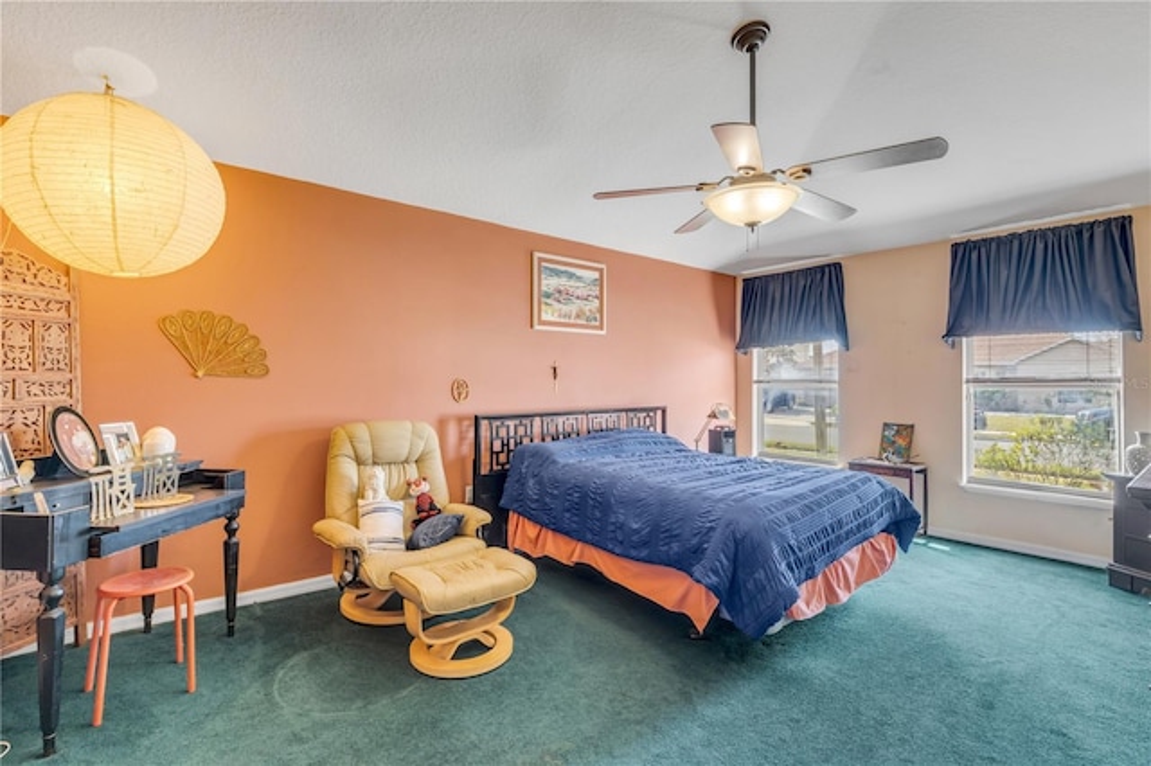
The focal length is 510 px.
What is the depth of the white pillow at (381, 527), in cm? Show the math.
Edge pixels: (381, 500), (381, 550)
Physical span: about 28.3 cm
Span in pixels = 550 - 500 = 50 px
Distance = focal length * physical span / span in pixels = 510 * 28.3 / 50 = 288.7 cm
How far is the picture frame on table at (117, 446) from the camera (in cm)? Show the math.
Edge pixels: (119, 421), (119, 464)
Physical span: about 19.5 cm
Span in pixels = 464 - 421 = 43 px
Distance = focal length * physical span / span in pixels = 510 * 19.5 / 43 = 231.3 cm
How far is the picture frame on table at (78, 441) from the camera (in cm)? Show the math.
Edge pixels: (54, 408), (93, 472)
Physical span: about 32.3 cm
Span in pixels = sqrt((93 - 54)^2 + (472 - 408)^2) = 75 px
Distance = focal length * physical span / span in pixels = 510 * 32.3 / 75 = 219.6 cm
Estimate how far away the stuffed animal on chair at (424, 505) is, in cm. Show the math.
Edge pixels: (410, 480), (427, 519)
Physical span: about 26.6 cm
Span in pixels = sqrt((427 - 410)^2 + (519 - 480)^2) = 43 px
Distance = focal length * physical span / span in pixels = 510 * 26.6 / 43 = 315.5 cm
